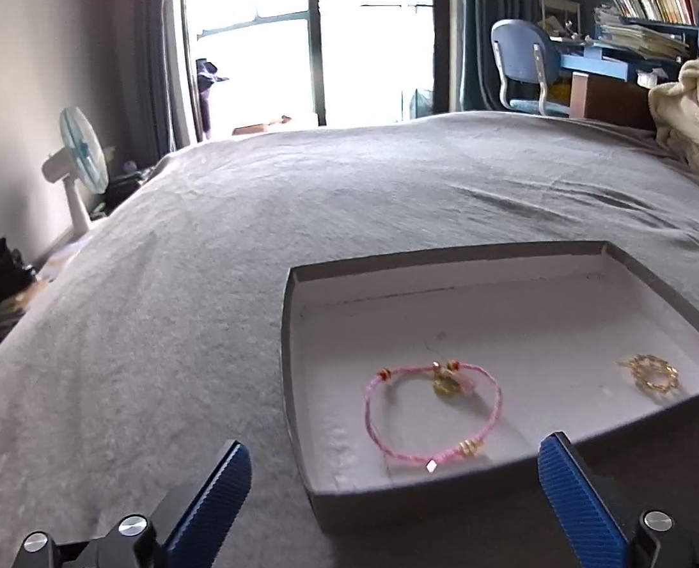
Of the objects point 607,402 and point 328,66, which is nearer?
point 607,402

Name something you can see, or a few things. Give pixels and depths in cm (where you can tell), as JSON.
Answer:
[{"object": "shallow grey box tray", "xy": [333, 499], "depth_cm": 12.9}, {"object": "gold ring-shaped hair clip", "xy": [650, 373]}, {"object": "pink cord bracelet", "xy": [432, 413]}, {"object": "fan", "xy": [80, 164], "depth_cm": 129.6}]

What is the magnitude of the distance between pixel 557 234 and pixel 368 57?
2.47m

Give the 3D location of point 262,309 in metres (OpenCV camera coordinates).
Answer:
(-0.070, 0.019, 0.311)

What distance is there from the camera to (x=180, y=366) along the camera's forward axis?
256 mm

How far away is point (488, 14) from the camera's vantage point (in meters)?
1.84

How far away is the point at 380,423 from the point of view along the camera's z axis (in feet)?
0.66

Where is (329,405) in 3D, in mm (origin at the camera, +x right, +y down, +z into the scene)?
(-12, 68, 215)

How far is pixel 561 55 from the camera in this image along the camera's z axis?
1.54m

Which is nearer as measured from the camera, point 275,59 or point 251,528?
point 251,528

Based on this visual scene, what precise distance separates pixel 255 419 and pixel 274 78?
2840mm

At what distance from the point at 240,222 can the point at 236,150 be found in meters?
0.44

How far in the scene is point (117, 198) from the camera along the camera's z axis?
1837mm

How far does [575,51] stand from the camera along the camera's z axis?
1423mm

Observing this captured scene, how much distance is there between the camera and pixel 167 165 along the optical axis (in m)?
0.86

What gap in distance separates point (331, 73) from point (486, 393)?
2.71 metres

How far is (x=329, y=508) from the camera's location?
5.20 inches

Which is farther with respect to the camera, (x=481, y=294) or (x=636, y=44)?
(x=636, y=44)
